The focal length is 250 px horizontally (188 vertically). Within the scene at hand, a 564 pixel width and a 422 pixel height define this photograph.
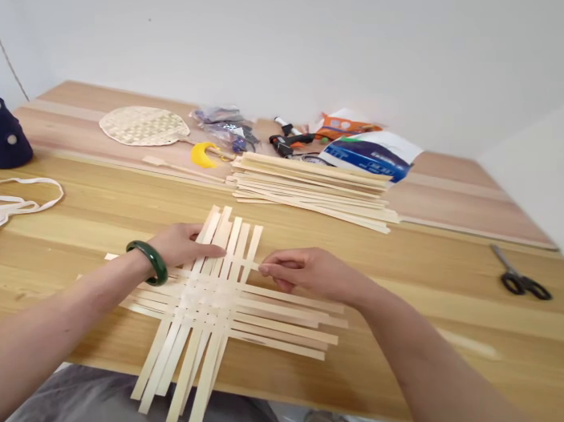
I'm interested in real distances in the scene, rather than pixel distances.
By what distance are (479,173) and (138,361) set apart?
1.078 metres

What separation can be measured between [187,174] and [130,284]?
332 millimetres

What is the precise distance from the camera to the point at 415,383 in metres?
0.251

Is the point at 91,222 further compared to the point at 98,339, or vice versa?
the point at 91,222

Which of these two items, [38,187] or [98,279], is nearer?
[98,279]

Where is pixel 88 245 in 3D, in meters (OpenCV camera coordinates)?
(-0.263, 0.063, 0.290)

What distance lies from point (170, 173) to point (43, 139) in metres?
0.287

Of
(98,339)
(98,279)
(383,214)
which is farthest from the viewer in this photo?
(383,214)

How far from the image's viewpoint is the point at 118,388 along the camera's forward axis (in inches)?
8.74

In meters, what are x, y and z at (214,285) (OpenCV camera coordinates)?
(-0.080, 0.122, 0.299)

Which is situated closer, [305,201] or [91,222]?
[91,222]

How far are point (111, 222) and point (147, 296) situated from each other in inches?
6.66

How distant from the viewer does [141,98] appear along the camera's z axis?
0.619m

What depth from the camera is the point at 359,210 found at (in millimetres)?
586

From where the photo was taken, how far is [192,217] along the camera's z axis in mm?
400

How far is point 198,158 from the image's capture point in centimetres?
53.2

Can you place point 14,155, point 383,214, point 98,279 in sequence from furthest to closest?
point 383,214
point 14,155
point 98,279

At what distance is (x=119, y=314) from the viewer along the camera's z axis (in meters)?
0.250

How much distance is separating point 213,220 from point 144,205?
144 mm

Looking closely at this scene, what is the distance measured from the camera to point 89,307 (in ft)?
0.562

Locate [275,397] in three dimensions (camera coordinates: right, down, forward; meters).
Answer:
(-0.004, 0.260, 0.263)

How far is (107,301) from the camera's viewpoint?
0.615ft

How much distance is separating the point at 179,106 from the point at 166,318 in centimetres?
68.5
